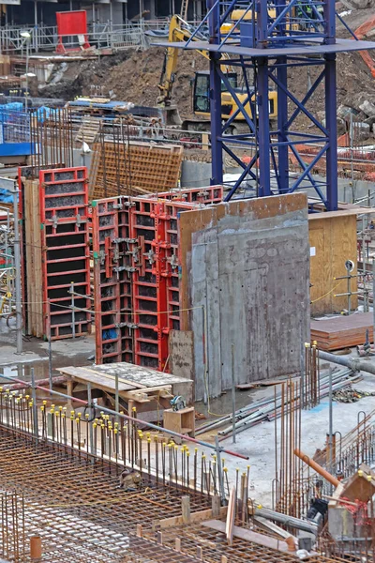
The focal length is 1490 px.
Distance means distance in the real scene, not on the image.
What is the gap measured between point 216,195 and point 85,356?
4.18 metres

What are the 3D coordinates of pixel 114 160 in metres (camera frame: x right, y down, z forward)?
(-1.99, -3.29, 40.62)

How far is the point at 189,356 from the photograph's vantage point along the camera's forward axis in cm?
2612

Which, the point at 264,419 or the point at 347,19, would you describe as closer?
the point at 264,419

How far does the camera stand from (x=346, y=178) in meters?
42.2

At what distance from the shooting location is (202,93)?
54.6 m

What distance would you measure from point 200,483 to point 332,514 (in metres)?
3.55

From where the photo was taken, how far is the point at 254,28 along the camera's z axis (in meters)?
31.4

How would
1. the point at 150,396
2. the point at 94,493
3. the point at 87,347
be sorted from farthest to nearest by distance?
the point at 87,347
the point at 150,396
the point at 94,493

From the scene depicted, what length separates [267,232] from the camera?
2705cm

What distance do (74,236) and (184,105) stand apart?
39.6 meters

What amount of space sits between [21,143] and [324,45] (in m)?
13.7

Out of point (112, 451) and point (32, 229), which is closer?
point (112, 451)

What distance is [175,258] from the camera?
26656 mm

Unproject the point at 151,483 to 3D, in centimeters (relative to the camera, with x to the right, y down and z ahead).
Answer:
(-51, 285, 2095)

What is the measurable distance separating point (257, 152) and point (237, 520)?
14234 mm

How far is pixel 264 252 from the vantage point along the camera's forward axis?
27047mm

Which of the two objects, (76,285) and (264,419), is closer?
(264,419)

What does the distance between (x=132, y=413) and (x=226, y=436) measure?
1.60 m

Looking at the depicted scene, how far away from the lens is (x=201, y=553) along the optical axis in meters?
17.9

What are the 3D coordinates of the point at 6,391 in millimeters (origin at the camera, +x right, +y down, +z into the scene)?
(-3020, 1834, 24750)

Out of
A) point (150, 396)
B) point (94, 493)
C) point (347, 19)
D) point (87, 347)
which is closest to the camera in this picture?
point (94, 493)

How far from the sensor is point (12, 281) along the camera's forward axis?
31609 mm
